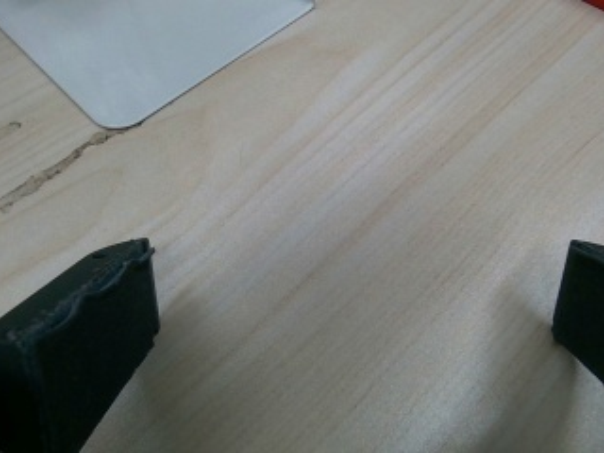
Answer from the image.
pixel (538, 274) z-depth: 10.1 centimeters.
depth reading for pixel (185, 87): 13.2 centimeters.
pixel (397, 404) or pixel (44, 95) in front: Pixel (397, 404).
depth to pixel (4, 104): 13.2 centimeters.
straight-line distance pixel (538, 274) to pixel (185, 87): 11.6 centimeters.
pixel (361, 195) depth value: 11.3 centimeters.
